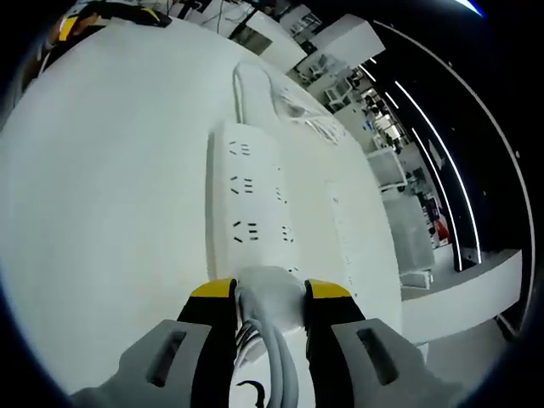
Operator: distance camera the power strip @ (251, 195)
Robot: 7.0 inches
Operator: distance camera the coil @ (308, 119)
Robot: 14.8 inches
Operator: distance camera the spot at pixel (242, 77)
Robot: 12.5 inches
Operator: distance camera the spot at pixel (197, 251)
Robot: 5.9 inches
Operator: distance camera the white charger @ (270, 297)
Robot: 3.5 inches
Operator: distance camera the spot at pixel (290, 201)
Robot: 10.4 inches
